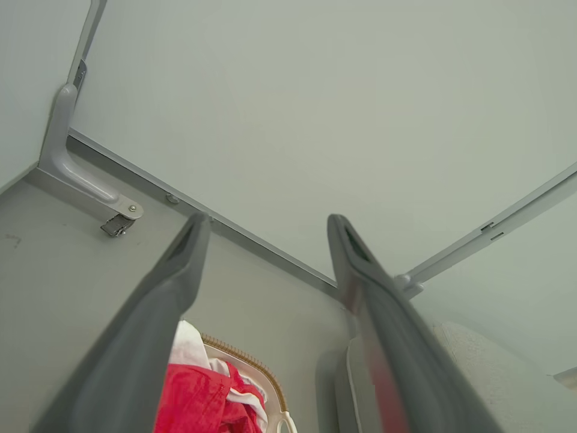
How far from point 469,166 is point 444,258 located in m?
0.302

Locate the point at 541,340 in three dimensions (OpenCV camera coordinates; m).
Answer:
(0.945, 0.465, 1.143)

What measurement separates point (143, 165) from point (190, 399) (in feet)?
1.648

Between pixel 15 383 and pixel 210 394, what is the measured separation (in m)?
0.275

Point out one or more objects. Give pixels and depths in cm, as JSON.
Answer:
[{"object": "clothing", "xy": [193, 397], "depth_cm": 38.3}]

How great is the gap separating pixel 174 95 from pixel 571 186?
3.037 ft

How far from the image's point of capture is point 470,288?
3.109 ft

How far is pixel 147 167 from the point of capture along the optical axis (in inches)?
25.95

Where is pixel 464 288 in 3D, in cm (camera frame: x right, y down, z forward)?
(54.6, 22.3, 94.8)

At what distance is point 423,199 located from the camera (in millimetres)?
734

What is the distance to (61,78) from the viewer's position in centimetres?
40.4

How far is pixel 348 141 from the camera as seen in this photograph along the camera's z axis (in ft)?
2.073

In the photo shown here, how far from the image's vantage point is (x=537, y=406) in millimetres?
564

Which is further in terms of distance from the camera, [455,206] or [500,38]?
[455,206]

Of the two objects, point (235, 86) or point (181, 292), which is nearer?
point (181, 292)

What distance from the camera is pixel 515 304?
3.278 ft

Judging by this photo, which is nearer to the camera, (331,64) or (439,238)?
(331,64)

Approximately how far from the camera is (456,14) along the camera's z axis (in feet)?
1.558
